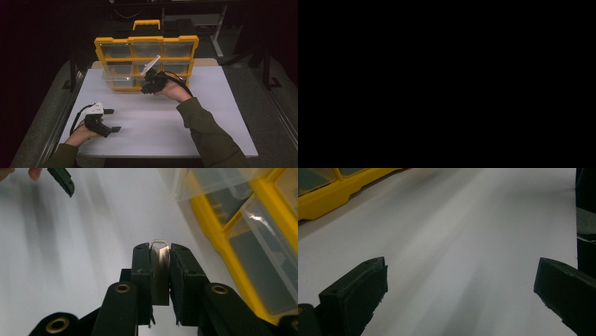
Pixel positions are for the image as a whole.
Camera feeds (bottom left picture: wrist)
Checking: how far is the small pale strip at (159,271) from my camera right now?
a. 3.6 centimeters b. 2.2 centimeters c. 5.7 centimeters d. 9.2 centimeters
d
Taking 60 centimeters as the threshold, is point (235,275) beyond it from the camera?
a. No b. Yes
a
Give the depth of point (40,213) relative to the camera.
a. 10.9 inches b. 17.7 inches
a
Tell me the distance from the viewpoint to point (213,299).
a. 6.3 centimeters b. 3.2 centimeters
a
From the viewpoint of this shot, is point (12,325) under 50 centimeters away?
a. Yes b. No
a
